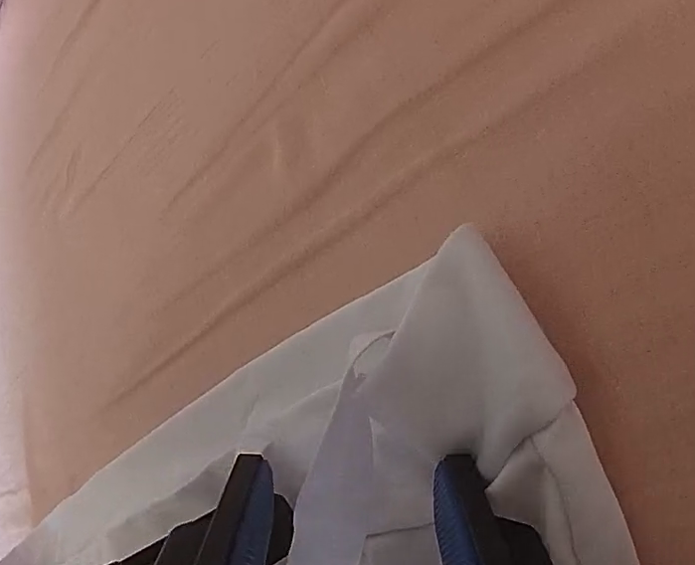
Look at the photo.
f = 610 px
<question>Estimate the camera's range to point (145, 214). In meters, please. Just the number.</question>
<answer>0.228</answer>
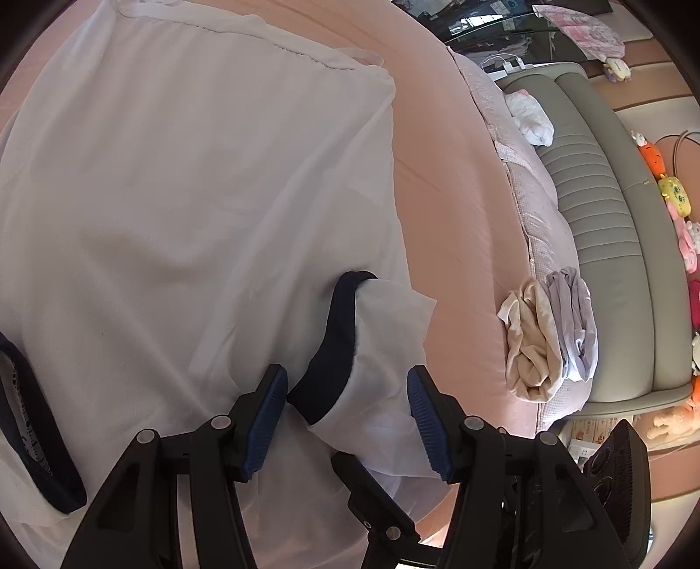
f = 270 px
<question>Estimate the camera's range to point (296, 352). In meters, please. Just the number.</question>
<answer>0.123</answer>
